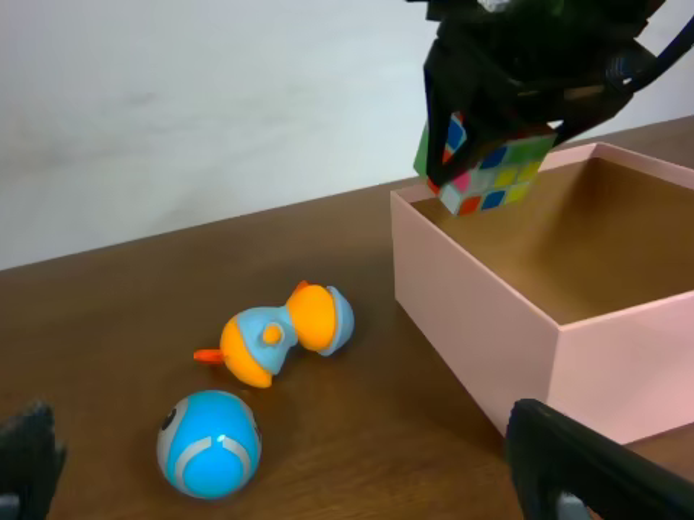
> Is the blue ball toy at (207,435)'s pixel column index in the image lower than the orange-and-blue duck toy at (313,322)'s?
Yes.
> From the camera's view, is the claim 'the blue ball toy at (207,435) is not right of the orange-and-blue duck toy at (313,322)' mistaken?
No.
